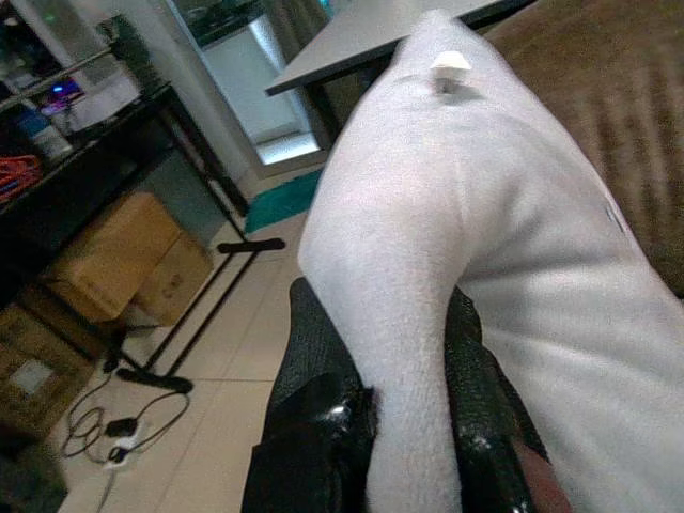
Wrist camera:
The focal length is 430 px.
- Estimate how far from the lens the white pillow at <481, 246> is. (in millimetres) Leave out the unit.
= 89
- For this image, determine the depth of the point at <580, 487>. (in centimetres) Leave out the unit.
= 9.3
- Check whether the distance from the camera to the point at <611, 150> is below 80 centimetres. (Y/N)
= Y
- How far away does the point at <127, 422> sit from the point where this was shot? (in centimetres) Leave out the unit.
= 117.8
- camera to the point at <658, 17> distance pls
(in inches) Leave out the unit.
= 16.1
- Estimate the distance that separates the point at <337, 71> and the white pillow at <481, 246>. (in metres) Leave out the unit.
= 0.693
